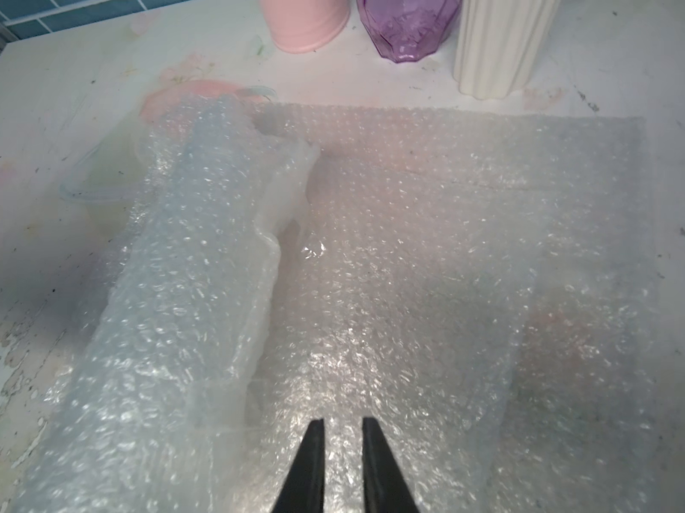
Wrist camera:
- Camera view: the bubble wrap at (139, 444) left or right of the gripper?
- left
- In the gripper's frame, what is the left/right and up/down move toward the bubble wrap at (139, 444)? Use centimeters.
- left: 8.8 cm, down: 3.6 cm
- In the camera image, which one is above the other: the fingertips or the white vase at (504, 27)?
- the white vase at (504, 27)
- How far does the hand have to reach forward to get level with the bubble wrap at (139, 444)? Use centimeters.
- 1.8 cm
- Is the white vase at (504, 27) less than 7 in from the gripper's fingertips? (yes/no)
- no
